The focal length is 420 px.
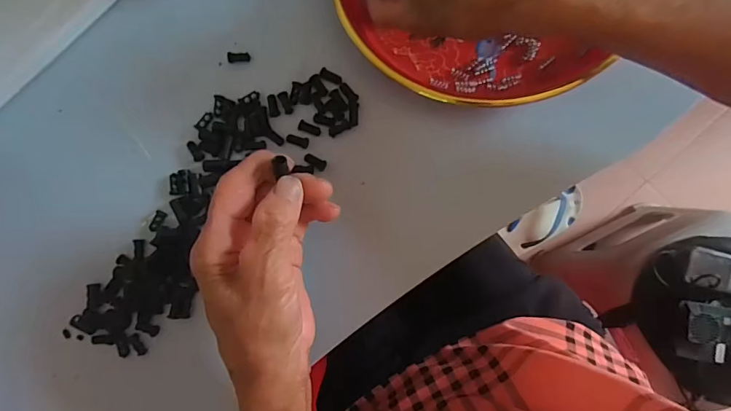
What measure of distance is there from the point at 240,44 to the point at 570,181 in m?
0.263

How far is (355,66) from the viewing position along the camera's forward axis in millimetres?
317

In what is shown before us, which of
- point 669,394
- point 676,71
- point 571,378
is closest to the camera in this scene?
point 676,71

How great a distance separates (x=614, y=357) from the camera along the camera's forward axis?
1.283ft

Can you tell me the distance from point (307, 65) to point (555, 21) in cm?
17.2

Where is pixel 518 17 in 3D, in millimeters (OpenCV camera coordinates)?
(81, -101, 227)

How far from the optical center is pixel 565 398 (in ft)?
0.978

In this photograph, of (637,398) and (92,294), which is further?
(92,294)

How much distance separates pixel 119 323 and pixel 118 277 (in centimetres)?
3.4

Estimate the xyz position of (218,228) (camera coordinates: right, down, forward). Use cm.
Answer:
(-7.9, 1.2, 22.9)

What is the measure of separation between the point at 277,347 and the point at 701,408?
70.5 cm

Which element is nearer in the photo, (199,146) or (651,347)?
(199,146)

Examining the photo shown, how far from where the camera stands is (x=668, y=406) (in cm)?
23.3

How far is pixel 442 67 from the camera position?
0.305m

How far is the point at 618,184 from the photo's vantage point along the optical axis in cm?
92.7

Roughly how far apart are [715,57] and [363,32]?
0.206m

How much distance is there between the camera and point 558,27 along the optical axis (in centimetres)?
22.2

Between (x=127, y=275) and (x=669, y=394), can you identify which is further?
(x=669, y=394)

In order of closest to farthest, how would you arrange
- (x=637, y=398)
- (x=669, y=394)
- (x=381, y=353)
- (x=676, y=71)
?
(x=676, y=71)
(x=637, y=398)
(x=381, y=353)
(x=669, y=394)

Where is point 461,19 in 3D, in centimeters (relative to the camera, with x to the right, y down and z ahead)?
(5.3, -10.4, 23.7)

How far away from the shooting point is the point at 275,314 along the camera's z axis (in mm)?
214

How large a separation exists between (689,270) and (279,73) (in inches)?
24.61

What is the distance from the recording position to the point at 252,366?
0.217 m
